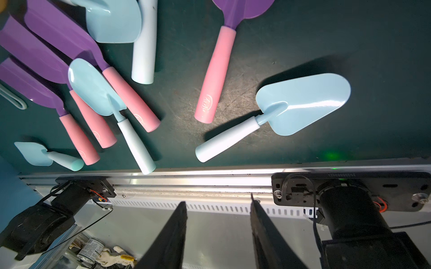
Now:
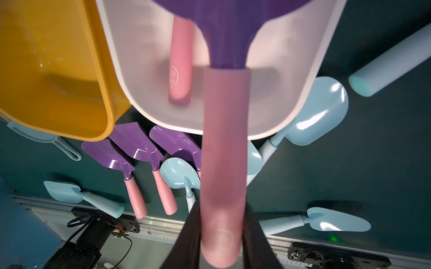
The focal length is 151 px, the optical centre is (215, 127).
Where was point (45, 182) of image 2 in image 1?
[16, 143]
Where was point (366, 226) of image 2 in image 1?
[345, 86]
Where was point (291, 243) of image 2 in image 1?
[270, 176]
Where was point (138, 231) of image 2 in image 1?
[113, 194]
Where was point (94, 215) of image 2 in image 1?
[71, 180]
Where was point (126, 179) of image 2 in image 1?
[60, 115]
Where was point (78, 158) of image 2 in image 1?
[22, 106]
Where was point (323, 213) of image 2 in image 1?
[277, 95]
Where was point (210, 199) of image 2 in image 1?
moved
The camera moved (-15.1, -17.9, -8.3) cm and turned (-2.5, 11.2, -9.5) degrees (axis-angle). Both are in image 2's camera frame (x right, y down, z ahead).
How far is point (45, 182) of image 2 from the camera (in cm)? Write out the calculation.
Same point in image 1: (16, 143)
Lens distortion: small
Corrected for the turn = (16, 143) rotated by (2.5, -11.2, 9.5) degrees = (-94, 92)
Shift in x = -94 − 45 = -139 px
Pixels from centre = -94 − 215 = -309 px
Depth = (focal length × move right − pixels from centre × move ahead) ÷ shift = (151 × (-15.1) − (-309) × (-8.3)) ÷ (-139) = (-2280.1 − 2564.7) ÷ (-139) = -4844.8 ÷ (-139) = 34.9 cm
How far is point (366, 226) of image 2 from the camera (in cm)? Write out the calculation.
Same point in image 1: (345, 86)
Lens distortion: small, but non-square pixels can throw off triangulation
Depth ≈ 25.3 cm
